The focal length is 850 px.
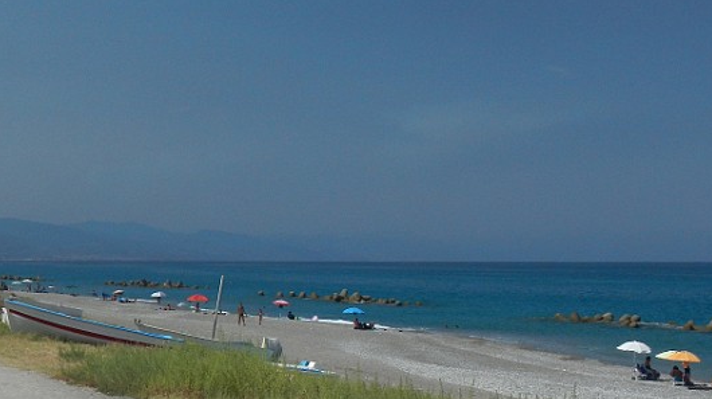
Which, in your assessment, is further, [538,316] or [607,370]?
[538,316]

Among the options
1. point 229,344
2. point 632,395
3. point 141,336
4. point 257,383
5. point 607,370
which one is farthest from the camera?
point 607,370

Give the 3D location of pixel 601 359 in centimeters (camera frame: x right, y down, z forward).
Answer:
(1044, 681, 3522)

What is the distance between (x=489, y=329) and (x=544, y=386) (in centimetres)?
2575

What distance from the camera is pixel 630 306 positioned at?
73328 mm

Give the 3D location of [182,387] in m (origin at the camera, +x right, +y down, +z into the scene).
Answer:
(-2.46, 2.67, 11.86)

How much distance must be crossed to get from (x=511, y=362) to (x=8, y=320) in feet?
63.4

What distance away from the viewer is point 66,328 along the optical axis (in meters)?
20.3

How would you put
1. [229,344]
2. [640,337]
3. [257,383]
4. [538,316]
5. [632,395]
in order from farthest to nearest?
1. [538,316]
2. [640,337]
3. [632,395]
4. [229,344]
5. [257,383]

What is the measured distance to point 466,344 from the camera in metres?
40.7

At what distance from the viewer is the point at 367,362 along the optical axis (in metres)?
30.7

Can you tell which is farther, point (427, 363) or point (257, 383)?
point (427, 363)

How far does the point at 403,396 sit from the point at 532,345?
32.2 m

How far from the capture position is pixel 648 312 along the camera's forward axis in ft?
217

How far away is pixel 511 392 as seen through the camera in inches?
886

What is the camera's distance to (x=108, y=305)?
201ft

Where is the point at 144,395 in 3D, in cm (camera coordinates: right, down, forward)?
(-296, 276, 1177)

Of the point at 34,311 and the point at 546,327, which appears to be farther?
the point at 546,327

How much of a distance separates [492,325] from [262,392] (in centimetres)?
4317

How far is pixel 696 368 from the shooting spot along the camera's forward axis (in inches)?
1302

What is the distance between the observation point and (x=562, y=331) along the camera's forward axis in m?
49.6

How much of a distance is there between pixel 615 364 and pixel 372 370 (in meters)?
11.4

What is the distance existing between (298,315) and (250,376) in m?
50.5
